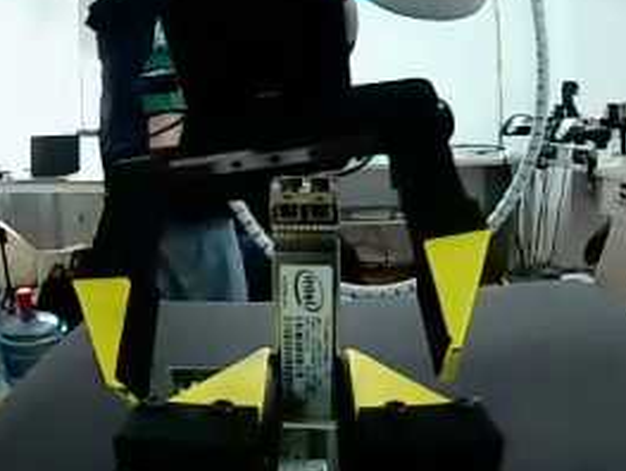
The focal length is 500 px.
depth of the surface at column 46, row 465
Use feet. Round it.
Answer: 1
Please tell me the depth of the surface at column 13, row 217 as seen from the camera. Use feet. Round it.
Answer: 9
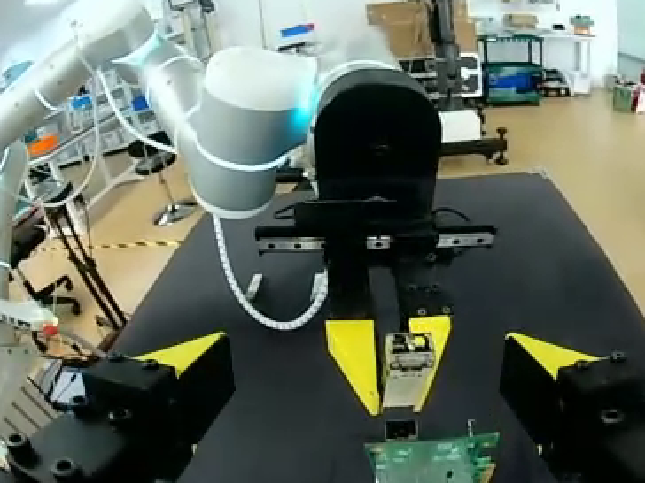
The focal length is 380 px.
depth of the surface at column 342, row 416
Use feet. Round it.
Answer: 1
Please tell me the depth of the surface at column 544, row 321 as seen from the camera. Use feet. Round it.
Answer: 1
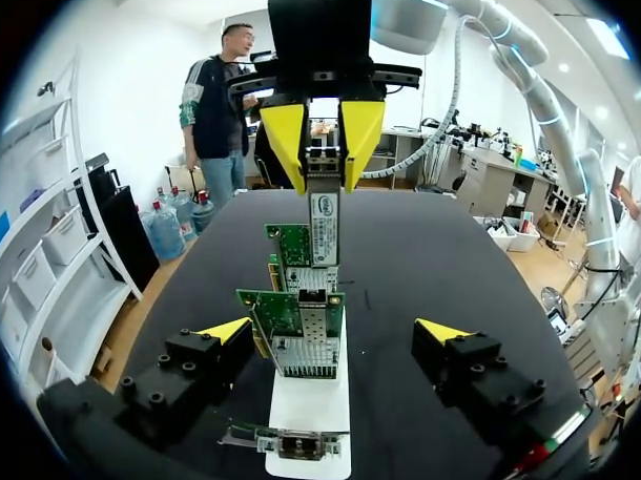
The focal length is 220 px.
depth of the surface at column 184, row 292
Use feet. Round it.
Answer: 1
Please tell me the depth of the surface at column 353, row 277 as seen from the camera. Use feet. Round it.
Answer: 1
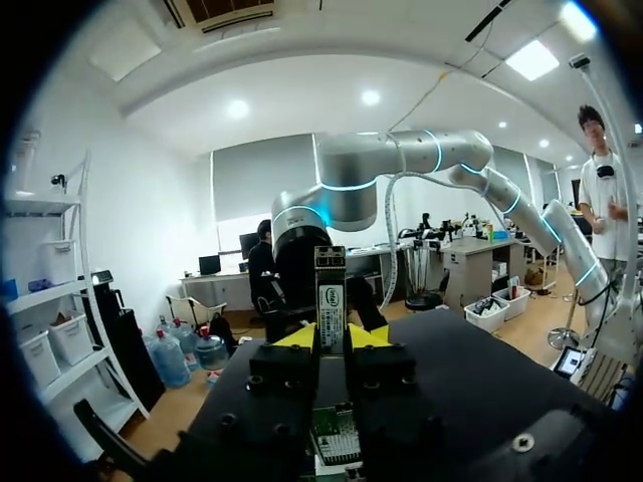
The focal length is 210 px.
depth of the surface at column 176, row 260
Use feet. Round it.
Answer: 7
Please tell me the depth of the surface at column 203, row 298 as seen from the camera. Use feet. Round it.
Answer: 9
